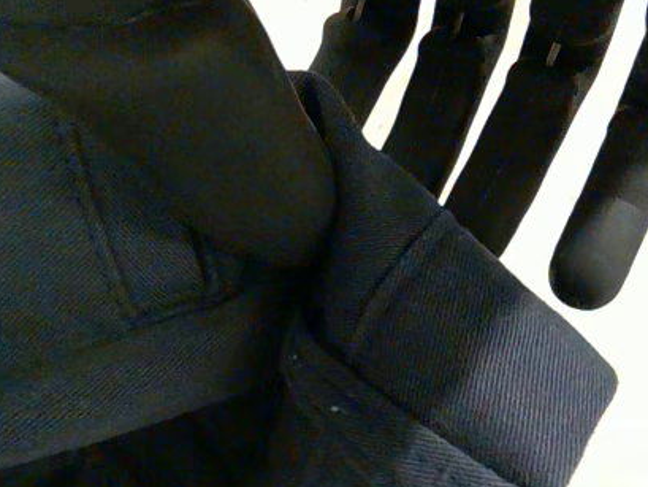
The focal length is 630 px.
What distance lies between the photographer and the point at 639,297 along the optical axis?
0.505 meters

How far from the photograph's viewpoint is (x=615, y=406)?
0.507 metres

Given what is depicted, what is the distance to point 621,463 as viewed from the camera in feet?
1.649

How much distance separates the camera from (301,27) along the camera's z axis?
2.038 feet

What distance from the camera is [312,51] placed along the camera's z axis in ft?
2.023

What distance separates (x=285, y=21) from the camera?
62.7 centimetres

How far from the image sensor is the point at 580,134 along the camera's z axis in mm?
531
